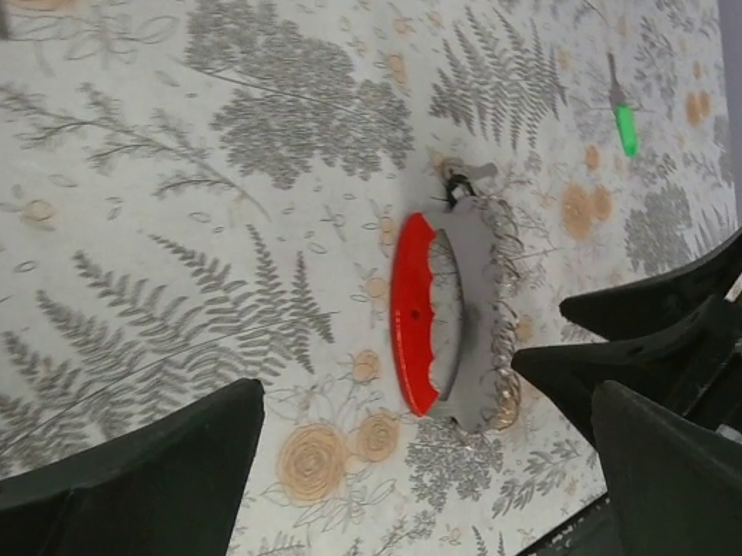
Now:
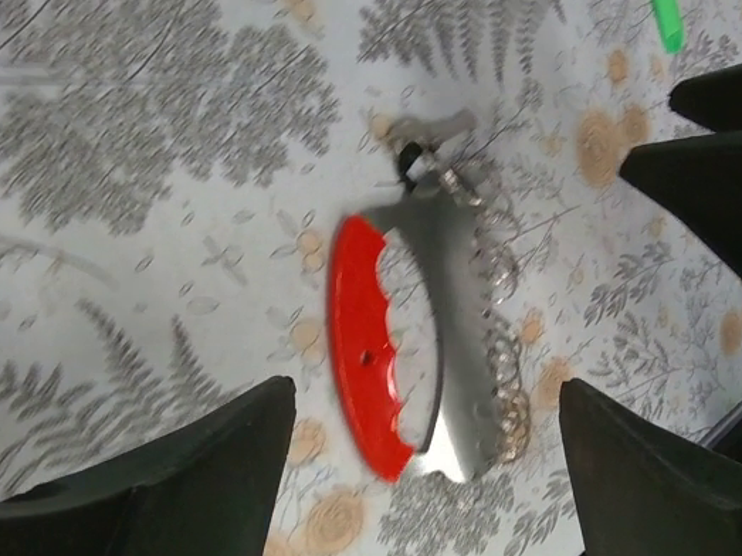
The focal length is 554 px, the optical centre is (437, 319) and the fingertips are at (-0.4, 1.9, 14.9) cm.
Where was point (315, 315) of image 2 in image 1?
[384, 276]
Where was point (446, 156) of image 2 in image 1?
[476, 190]
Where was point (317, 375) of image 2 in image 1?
[380, 319]
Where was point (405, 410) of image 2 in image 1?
[433, 364]
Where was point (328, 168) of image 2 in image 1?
[403, 178]
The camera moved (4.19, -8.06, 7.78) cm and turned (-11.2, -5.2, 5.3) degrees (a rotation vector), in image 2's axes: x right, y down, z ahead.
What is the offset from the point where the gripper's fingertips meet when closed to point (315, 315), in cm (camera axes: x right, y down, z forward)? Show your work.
Match in image 1: (384, 276)
Lens distortion: small
Without the rotation = (384, 276) rotated by (11.2, 5.2, -5.3) degrees = (425, 167)
Shift in y = 167 - 315 = -148 px
Pixels from centre = 167 - 319 = -152 px
Depth = (focal length × move down - pixels from centre × move ahead) / shift = (554 × (-8.06) - (-152) × 7.78) / (-148) = (-4465.24 - (-1182.56)) / (-148) = -3282.68 / (-148) = 22.2 cm
Right of the camera = (x - centre x) × depth / focal length = (315 - 437) × 22.2 / 554 = -4.9 cm
Down from the camera = (y - centre y) × depth / focal length = (315 - 319) × 22.2 / 554 = -0.2 cm
Offset = (right, down, depth) - fingertips = (-4.9, -0.2, 22.2) - (-0.4, 1.9, 14.9) = (-4.5, -2.1, 7.3) cm
Would the fingertips close on that exact spot? no
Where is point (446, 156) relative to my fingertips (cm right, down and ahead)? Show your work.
Match in image 1: (476, 190)
Lens distortion: small
Without the rotation = (476, 190) rotated by (11.2, 5.2, -5.3) degrees = (513, 61)
Shift in y = 61 - 156 = -95 px
Pixels from centre = 61 - 319 = -258 px
Depth = (focal length × move down - pixels from centre × move ahead) / shift = (554 × (-8.06) - (-258) × 7.78) / (-95) = (-4465.24 - (-2007.24)) / (-95) = -2458 / (-95) = 25.9 cm
Right of the camera = (x - centre x) × depth / focal length = (446 - 437) × 25.9 / 554 = 0.4 cm
Down from the camera = (y - centre y) × depth / focal length = (156 - 319) × 25.9 / 554 = -7.6 cm
Offset = (right, down, depth) - fingertips = (0.4, -7.6, 25.9) - (-0.4, 1.9, 14.9) = (0.8, -9.5, 11.0) cm
Would the fingertips close on that exact spot? no
